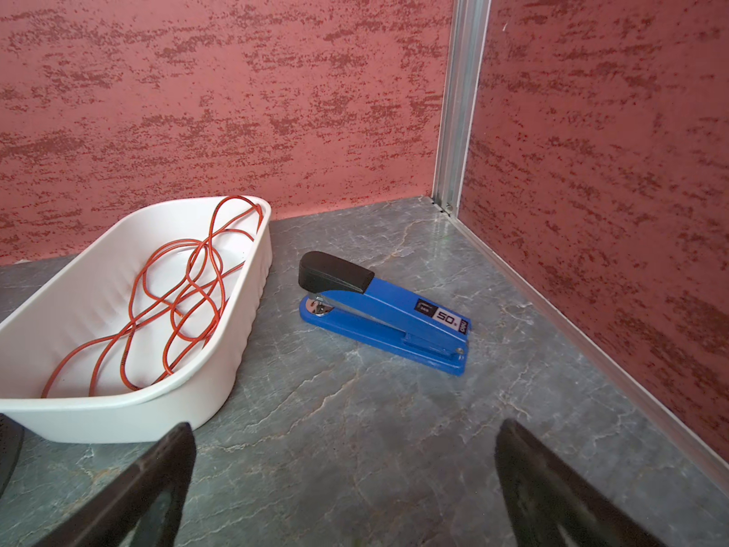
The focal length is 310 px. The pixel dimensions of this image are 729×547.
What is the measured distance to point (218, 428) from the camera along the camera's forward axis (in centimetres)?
21.0

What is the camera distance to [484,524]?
0.571 ft

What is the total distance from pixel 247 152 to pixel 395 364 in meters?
0.328

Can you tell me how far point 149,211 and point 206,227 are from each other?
6.1cm

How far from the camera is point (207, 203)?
33.8cm

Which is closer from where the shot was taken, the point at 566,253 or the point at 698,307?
the point at 698,307

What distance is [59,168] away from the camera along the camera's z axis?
1.146ft

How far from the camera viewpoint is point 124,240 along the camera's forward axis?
0.305 metres

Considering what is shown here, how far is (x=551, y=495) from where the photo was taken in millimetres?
74

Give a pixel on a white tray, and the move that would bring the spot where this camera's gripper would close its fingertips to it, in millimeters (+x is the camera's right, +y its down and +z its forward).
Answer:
(111, 416), offset (-132, 26, 67)

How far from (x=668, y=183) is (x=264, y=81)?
0.402 m

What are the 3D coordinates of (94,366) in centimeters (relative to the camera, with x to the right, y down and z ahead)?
(-22.7, 7.3, 24.2)

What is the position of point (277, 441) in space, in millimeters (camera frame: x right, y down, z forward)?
(-59, 105, 204)

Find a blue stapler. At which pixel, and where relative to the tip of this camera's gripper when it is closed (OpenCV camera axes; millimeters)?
(386, 312), offset (24, -20, 144)

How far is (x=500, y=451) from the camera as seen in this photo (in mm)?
97

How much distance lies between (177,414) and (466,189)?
18.05 inches

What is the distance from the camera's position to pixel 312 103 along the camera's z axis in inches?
15.66

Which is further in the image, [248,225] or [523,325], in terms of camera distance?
[248,225]

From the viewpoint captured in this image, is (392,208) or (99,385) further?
(392,208)
